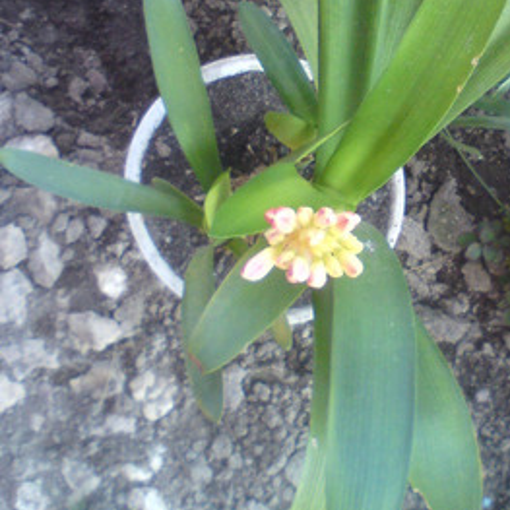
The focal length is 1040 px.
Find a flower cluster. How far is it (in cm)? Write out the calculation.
Position in the image: (307, 247)
Edges: (245, 264), (359, 241)
Size in the image = √((359 − 245)² + (264 − 241)²) = 116 px
Actual size ≈ 7.1 cm
Depth = focal length × actual size / size in the image = 1040 × 7.1 / 116 = 63.7 cm
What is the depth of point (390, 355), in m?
0.685
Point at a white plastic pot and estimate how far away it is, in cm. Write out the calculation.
Position in the image: (138, 171)
Edges: (127, 154), (398, 233)
Size in the image = √((398 − 127)² + (233 − 154)²) = 282 px
Actual size ≈ 23.7 cm
Depth = focal length × actual size / size in the image = 1040 × 23.7 / 282 = 87.4 cm
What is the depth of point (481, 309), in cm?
104.4
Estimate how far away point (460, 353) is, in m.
1.027
